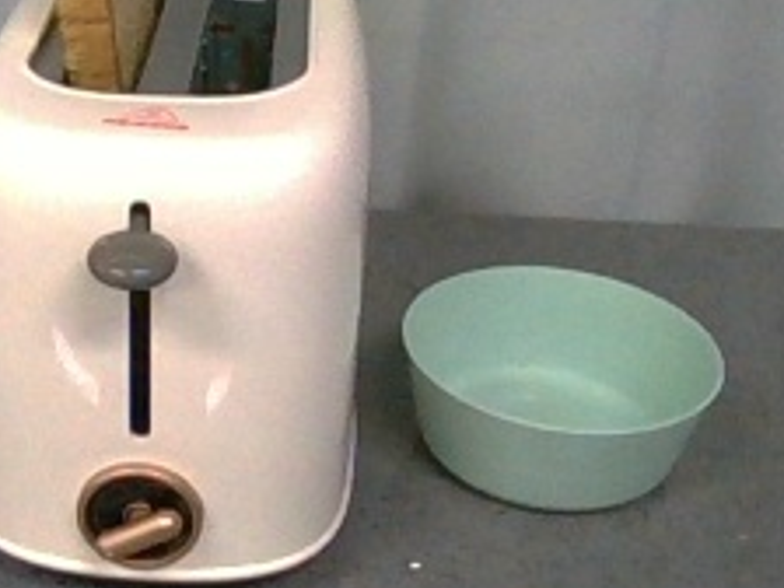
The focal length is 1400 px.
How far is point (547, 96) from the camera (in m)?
0.70
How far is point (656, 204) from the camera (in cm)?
73.8
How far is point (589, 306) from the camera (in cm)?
58.2
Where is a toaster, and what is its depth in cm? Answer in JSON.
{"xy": [159, 239], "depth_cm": 38.2}
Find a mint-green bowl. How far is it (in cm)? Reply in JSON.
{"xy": [561, 386], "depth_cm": 58.4}
